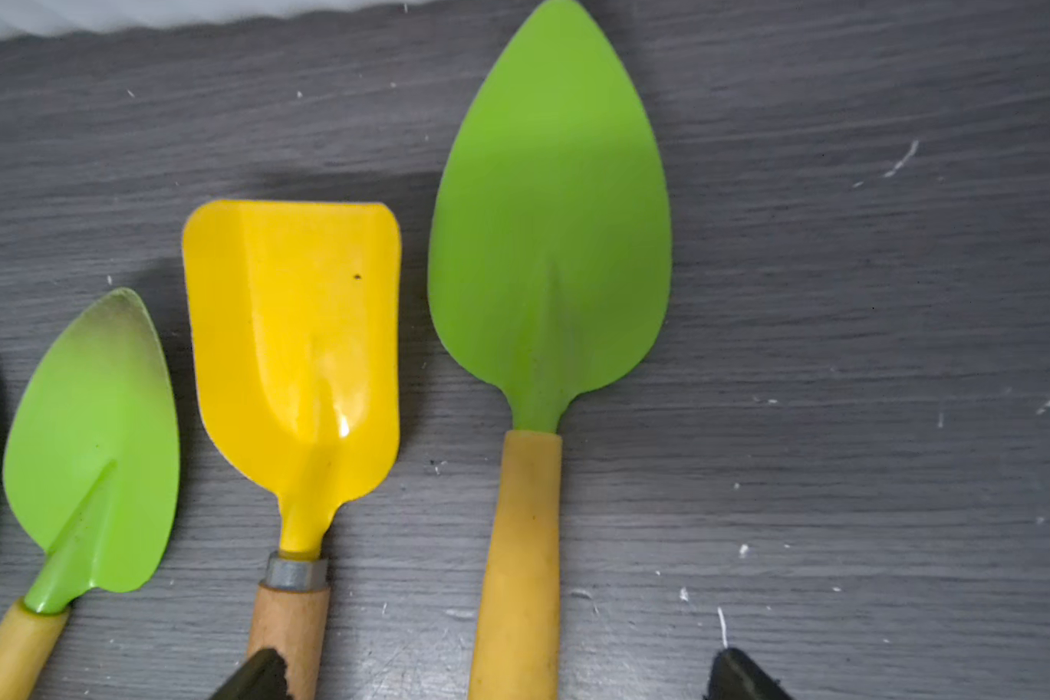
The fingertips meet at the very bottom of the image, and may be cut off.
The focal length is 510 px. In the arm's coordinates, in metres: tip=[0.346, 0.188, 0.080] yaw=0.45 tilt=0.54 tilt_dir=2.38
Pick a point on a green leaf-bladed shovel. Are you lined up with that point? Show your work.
Green leaf-bladed shovel: pixel (550, 234)
Spot straight below the gripper: (543, 591)
Error right in the picture ≈ 0.001 m
Error up in the picture ≈ 0.091 m
Picture right, in the arm's axes = (cos(yaw), sin(yaw)) = (cos(0.45), sin(0.45)) = (0.900, 0.435)
Picture up, in the arm's axes = (-sin(yaw), cos(yaw)) = (-0.435, 0.900)
Move = error right × picture right + error up × picture up = 0.001 × (0.900, 0.435) + 0.091 × (-0.435, 0.900) = (-0.039, 0.082) m
Target = tip + move = (0.346, 0.188) + (-0.039, 0.082) = (0.307, 0.270) m
Distance to move = √((-0.039)² + 0.082²) = 0.091 m
Lined up (within 0.02 m)? 0.091 ≥ 0.02, so no
